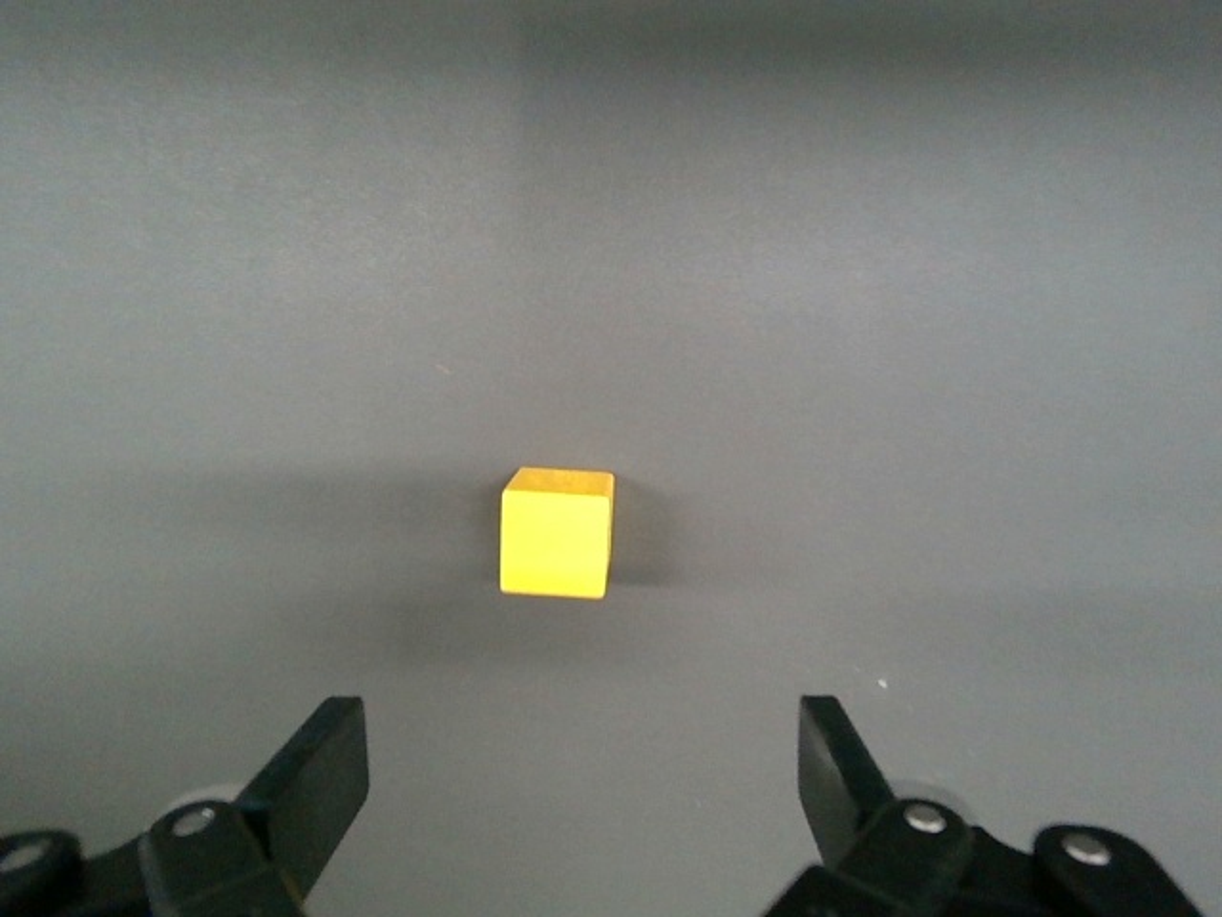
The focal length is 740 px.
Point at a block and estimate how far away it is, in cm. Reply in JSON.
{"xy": [556, 533], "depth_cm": 32.6}
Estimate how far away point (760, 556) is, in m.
0.385
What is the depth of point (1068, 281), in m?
0.356
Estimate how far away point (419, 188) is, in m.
0.353
